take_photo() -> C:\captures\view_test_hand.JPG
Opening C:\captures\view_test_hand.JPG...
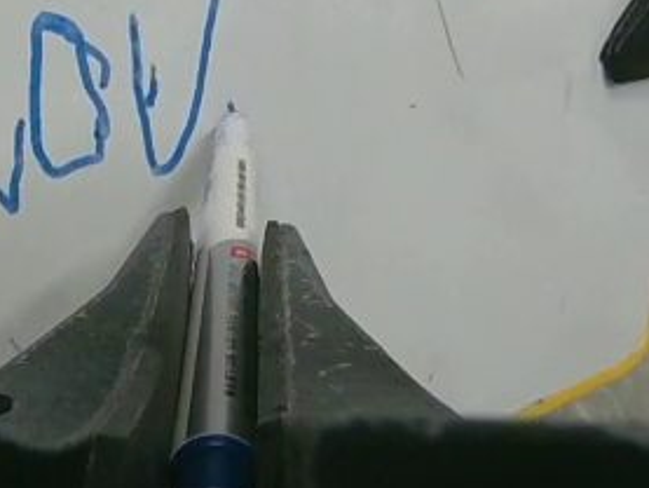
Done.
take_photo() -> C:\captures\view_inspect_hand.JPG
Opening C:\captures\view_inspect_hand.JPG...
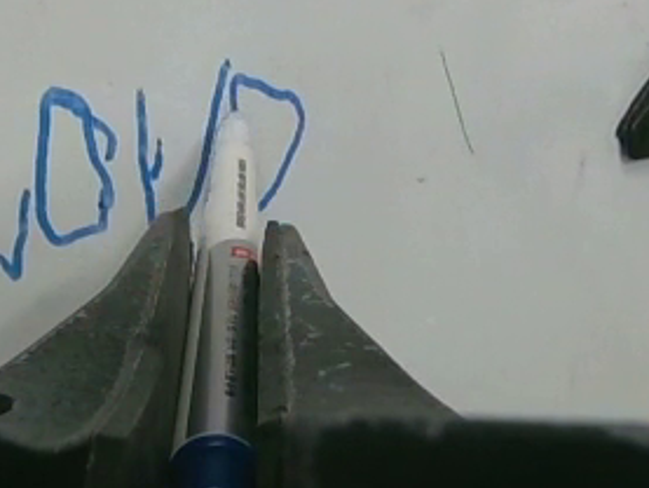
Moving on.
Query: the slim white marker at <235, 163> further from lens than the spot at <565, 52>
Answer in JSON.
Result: {"result": false}
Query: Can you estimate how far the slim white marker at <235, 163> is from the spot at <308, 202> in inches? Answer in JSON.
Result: {"result_in": 2}
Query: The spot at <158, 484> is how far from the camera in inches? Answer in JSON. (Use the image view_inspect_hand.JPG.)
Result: {"result_in": 4}
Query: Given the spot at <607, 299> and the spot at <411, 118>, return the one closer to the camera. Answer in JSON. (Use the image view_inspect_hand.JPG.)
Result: {"result": "spot at <411, 118>"}
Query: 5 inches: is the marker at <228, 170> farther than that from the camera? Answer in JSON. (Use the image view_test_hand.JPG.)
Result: {"result": true}
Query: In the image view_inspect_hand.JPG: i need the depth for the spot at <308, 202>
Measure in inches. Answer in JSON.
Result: {"result_in": 9}
